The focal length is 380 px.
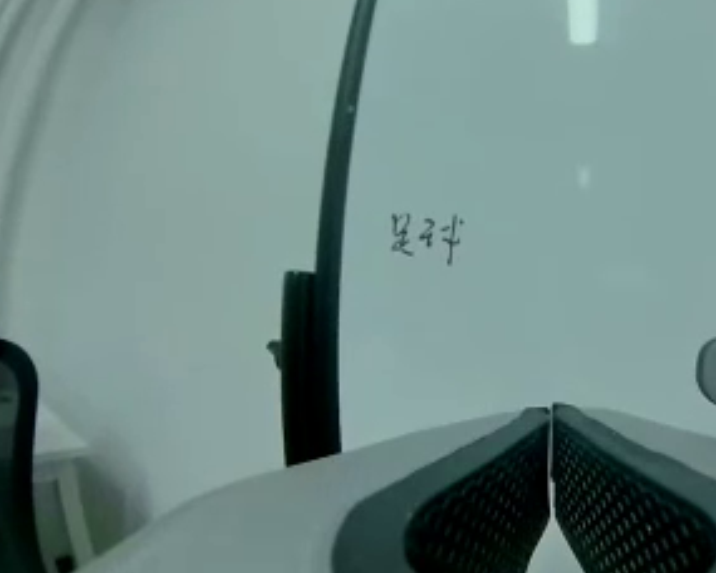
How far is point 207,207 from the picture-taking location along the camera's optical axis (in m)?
0.883

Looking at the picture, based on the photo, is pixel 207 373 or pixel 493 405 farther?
pixel 207 373

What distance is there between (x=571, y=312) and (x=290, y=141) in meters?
0.675

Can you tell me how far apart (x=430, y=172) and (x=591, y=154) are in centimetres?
9.9

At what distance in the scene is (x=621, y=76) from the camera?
0.531 ft

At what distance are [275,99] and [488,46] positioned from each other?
2.214 feet

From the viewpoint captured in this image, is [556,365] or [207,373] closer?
[556,365]

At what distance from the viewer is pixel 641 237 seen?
15.9cm

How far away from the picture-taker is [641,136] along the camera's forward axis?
15.7cm

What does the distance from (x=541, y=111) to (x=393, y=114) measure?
0.327ft

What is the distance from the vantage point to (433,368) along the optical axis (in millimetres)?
221

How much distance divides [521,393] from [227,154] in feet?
2.768

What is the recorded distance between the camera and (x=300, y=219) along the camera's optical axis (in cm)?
70.5

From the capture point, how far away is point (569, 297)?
180 millimetres

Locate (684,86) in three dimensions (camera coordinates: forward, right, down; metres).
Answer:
(0.141, 0.178, -0.116)

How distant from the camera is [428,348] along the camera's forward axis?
22.3 centimetres

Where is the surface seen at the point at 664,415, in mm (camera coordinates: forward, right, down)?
(153, 150, 77)

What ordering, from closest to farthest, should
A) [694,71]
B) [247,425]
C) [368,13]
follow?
[694,71]
[368,13]
[247,425]

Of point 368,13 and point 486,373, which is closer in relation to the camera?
point 486,373

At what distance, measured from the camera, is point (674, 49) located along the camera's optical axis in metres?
0.142

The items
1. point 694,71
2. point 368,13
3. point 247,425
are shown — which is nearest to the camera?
point 694,71

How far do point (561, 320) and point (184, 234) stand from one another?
91.1 centimetres

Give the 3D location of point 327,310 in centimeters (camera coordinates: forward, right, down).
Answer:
(25.8, -1.9, 1.5)
